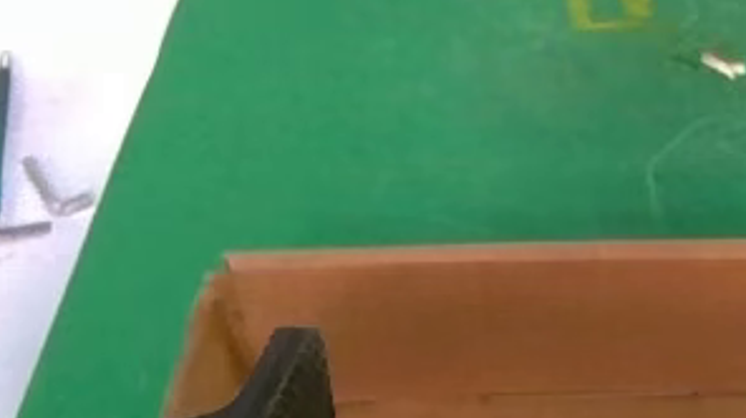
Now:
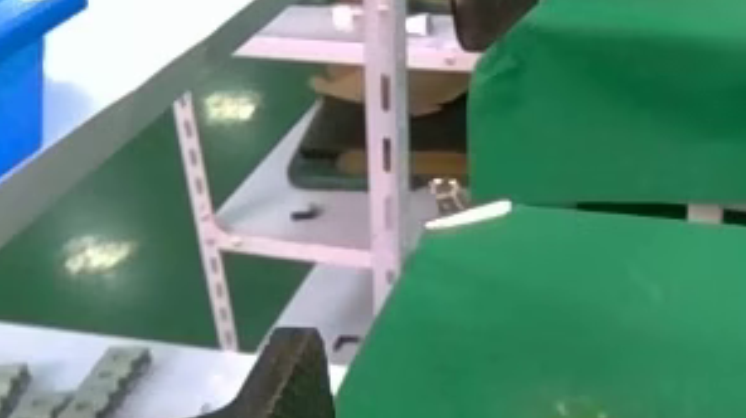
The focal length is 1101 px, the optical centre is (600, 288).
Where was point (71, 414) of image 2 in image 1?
out of view
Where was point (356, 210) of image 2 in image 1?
out of view
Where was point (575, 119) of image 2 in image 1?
out of view
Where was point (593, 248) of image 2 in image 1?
out of view
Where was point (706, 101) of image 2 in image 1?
out of view
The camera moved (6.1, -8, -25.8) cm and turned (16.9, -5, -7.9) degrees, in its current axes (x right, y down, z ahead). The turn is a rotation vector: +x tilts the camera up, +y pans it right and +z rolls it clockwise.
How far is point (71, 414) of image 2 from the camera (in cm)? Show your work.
In image 1: out of view, so can't triangulate
Depth by eye ≈ 84.0 cm
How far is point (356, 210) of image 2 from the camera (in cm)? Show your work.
In image 1: out of view, so can't triangulate
Depth by eye ≈ 181.2 cm
